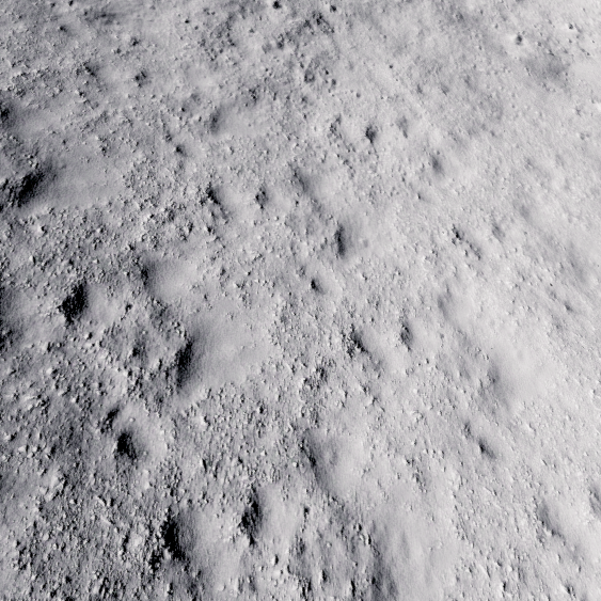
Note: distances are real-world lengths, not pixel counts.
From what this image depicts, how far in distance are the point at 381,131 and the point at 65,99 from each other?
24.9 feet

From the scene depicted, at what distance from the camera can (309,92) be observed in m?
9.57

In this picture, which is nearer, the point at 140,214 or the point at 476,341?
the point at 140,214

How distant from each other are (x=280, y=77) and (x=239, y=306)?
7249 millimetres

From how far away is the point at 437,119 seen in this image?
10.5 metres

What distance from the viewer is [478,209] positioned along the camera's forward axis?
29.4 feet

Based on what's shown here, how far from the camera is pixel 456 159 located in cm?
974

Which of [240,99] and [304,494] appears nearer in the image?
[304,494]

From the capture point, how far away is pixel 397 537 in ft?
16.8

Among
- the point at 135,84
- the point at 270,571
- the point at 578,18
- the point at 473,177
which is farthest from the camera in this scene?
the point at 578,18

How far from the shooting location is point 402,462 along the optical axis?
5.63 m

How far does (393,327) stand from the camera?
6.77 m

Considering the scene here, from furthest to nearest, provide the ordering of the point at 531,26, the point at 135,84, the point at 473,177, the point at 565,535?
the point at 531,26
the point at 473,177
the point at 135,84
the point at 565,535

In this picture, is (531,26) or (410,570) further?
(531,26)

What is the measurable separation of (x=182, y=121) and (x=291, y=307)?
5.04 meters

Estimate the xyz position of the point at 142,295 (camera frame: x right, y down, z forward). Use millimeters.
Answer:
(-2634, -91, 5564)

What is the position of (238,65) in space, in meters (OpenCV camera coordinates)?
(-1.69, -6.35, 9.16)

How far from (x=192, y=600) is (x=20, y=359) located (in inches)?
151

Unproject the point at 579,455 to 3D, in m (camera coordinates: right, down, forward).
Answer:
(5.01, 2.79, 6.40)

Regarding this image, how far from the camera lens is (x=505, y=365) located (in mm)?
7014

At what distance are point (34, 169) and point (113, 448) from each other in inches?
199

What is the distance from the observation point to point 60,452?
4273 mm

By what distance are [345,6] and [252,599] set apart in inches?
661
